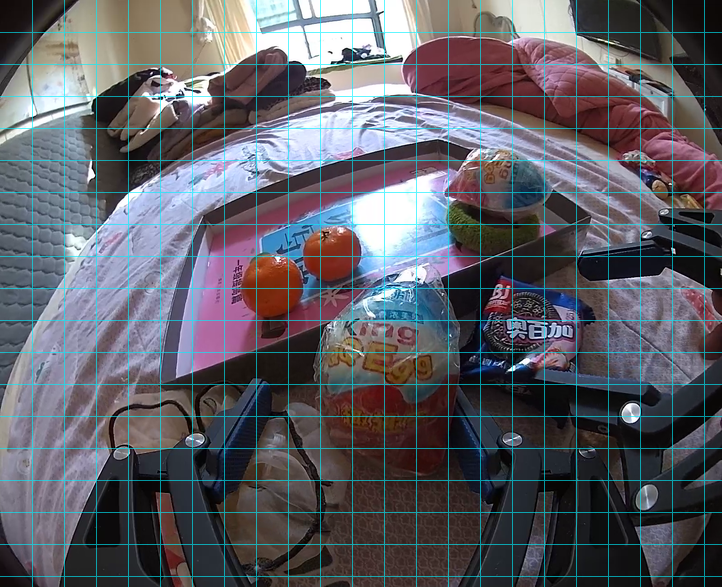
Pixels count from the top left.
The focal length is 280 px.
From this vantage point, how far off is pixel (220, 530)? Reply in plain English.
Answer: About 43 millimetres from the camera.
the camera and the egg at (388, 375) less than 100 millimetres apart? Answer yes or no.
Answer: Yes
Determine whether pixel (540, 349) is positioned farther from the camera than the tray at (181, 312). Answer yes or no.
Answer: No
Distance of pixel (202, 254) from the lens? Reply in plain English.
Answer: I'd say 244 millimetres.
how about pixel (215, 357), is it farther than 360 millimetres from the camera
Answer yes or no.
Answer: No
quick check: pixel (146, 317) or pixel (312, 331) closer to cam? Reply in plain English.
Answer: Pixel (312, 331) is nearer the lens.
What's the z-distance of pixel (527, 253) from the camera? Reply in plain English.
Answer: Close to 138 millimetres.
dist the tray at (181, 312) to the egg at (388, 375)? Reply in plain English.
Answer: Roughly 164 millimetres in a straight line.
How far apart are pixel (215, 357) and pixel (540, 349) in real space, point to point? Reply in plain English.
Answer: It's about 183 millimetres.
